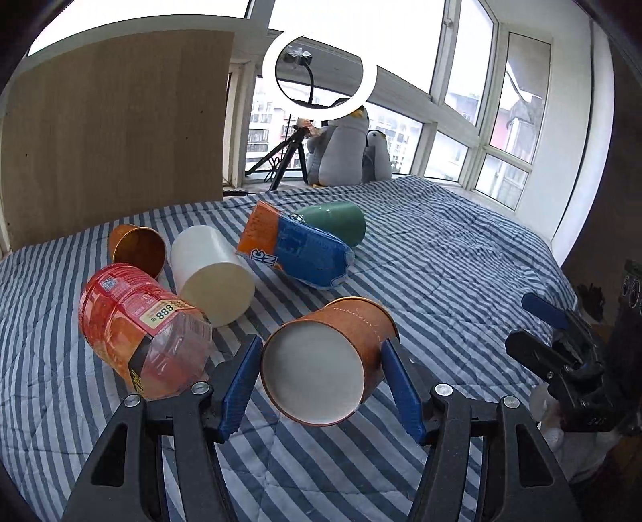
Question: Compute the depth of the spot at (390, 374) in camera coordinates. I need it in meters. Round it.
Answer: It's roughly 0.10 meters from the lens.

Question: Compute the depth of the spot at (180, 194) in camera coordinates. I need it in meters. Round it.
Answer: It's roughly 0.44 meters from the lens.

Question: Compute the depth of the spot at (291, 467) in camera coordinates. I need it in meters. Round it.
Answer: It's roughly 0.13 meters from the lens.

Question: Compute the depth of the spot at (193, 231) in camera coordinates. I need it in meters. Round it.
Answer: It's roughly 0.24 meters from the lens.

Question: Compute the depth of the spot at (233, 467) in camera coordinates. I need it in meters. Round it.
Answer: It's roughly 0.12 meters from the lens.

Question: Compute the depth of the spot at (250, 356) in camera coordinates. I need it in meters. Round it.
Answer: It's roughly 0.09 meters from the lens.

